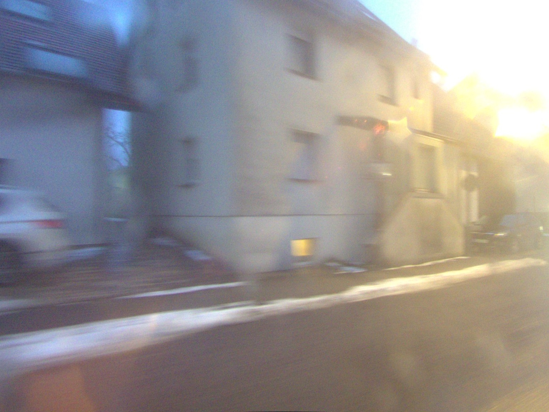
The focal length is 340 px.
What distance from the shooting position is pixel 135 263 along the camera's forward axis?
7.40 m

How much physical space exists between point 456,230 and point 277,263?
6.64 metres

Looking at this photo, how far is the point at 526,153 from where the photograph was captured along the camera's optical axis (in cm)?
2092

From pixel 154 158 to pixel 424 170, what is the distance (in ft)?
29.6

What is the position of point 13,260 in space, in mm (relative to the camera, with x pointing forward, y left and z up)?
(5864, 4412, -879)

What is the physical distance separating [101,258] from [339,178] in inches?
264

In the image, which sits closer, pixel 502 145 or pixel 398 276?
pixel 398 276

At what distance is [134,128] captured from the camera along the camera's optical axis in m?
13.8

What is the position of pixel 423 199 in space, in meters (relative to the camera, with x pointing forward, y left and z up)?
(9.86, -4.41, 0.18)

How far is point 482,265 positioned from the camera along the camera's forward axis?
358 inches

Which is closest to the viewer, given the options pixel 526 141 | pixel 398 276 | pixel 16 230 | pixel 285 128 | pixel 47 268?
pixel 16 230

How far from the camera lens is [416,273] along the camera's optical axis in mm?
7824

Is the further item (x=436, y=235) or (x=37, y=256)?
(x=436, y=235)

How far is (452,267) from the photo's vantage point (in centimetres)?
832

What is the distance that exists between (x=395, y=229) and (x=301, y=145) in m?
3.35

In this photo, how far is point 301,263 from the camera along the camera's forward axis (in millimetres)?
9075

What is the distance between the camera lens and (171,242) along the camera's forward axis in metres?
9.57

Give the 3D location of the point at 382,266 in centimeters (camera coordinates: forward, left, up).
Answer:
(857, -278, -149)

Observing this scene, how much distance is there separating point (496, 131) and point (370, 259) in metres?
19.6

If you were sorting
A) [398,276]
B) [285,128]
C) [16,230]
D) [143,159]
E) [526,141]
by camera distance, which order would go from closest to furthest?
[16,230], [398,276], [285,128], [143,159], [526,141]

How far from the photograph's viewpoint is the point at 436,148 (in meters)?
10.4

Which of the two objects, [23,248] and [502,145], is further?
[502,145]

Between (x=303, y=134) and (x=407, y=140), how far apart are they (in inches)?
120
